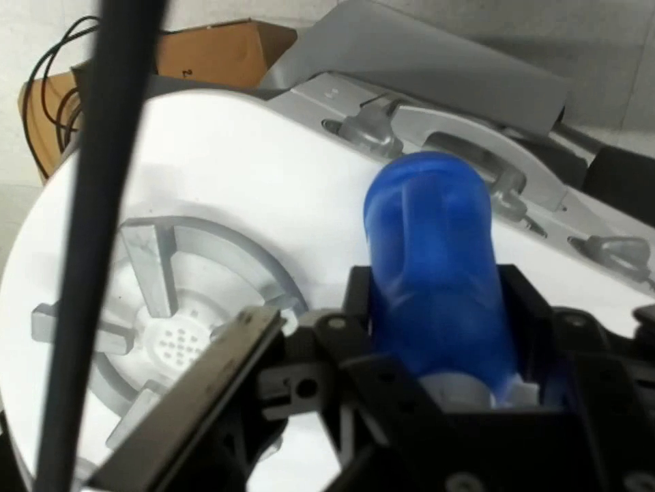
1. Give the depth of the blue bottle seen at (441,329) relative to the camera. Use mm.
126
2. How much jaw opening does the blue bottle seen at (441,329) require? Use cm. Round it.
4
